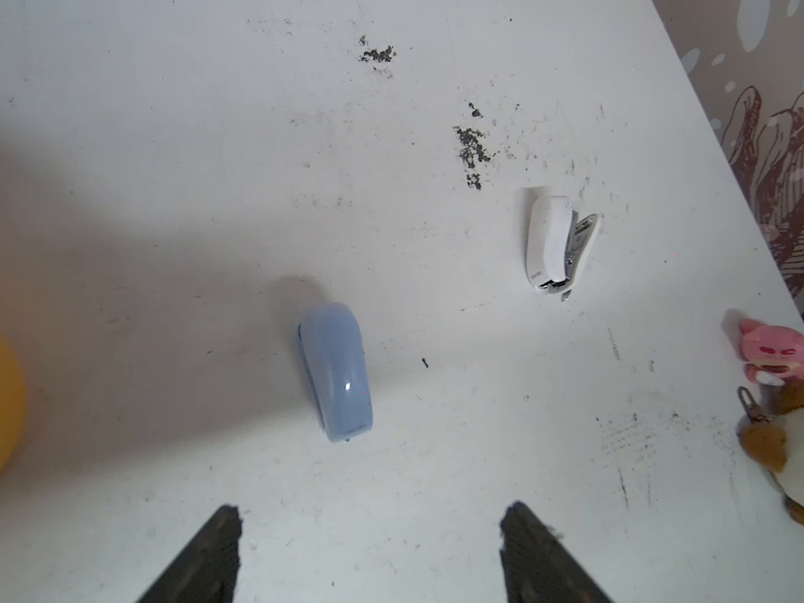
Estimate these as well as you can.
Does moving the white mini stapler at (561, 235) a short way to the left in the image take it farther from the light blue mini stapler at (331, 348)? no
Turn the image a quarter turn anticlockwise: which of the white mini stapler at (561, 235) or the light blue mini stapler at (331, 348) is then nearer the left-hand edge? the white mini stapler
In pixel coordinates, is x of the white mini stapler at (561, 235) minus x of the light blue mini stapler at (331, 348) negative or positive? positive
